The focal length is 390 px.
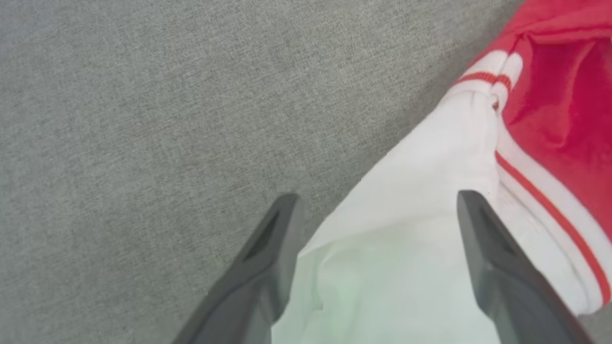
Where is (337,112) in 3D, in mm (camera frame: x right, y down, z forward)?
(15, -28, 184)

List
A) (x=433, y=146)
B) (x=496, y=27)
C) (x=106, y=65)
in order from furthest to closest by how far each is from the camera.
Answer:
(x=106, y=65) > (x=496, y=27) > (x=433, y=146)

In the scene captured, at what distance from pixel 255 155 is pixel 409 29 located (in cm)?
9.6

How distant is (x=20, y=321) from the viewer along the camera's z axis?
196 mm

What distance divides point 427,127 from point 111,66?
163 millimetres

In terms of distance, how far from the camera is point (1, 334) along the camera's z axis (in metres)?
0.197

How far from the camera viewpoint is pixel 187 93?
0.202 meters

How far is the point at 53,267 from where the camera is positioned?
19.7 centimetres

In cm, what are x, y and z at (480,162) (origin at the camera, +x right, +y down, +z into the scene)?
(6.3, -0.3, 13.2)

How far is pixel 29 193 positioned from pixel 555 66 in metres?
0.248

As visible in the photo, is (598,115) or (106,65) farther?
(106,65)

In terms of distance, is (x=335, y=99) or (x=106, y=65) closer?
(x=335, y=99)

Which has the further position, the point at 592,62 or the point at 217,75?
the point at 217,75

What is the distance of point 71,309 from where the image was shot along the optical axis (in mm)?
191

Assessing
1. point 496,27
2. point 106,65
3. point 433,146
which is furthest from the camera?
point 106,65

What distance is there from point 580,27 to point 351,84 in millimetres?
103

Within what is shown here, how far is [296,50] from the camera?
196 mm

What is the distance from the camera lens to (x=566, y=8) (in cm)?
14.6

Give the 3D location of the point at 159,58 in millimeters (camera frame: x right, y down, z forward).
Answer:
(-71, -57, 210)

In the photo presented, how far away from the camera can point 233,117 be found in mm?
194

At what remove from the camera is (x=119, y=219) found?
0.195 m

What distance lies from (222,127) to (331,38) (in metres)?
0.068

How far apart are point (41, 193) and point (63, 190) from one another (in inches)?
0.45
